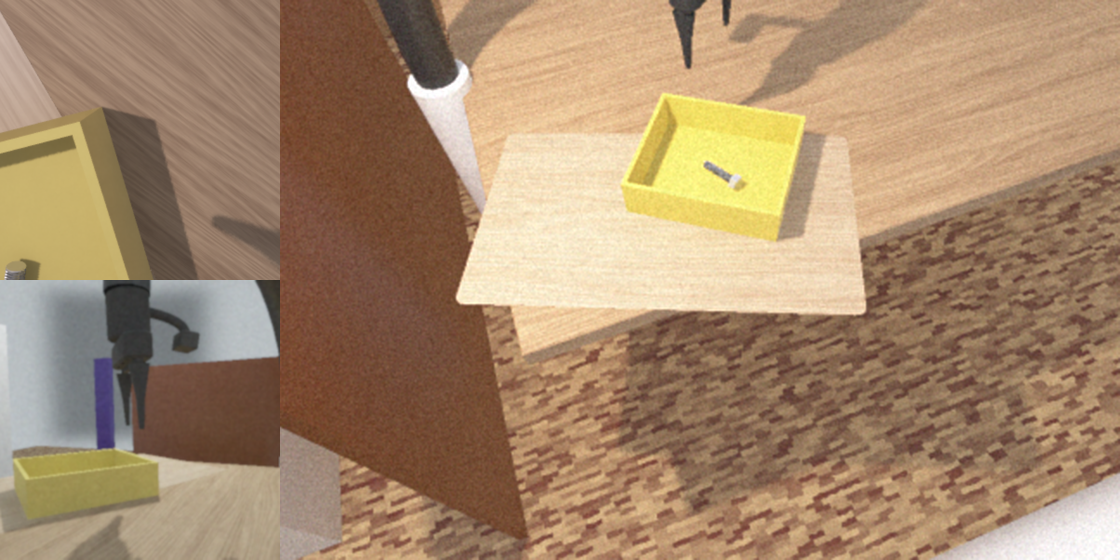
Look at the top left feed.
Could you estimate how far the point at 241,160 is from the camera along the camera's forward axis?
21.9 cm

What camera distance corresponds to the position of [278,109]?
21.0cm

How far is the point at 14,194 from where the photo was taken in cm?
23.4

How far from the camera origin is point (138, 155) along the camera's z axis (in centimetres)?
22.5

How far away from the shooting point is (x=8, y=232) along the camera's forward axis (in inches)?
9.44

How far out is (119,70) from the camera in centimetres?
21.4

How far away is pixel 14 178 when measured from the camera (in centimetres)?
23.2
